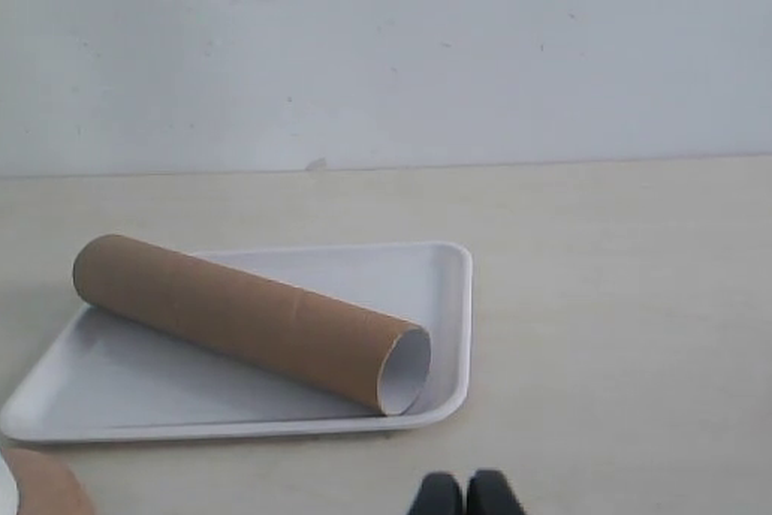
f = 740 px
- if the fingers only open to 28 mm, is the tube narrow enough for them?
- No.
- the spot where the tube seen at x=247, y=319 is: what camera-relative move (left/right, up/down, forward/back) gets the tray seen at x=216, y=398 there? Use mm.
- Right by 22 mm, up by 46 mm and back by 14 mm.
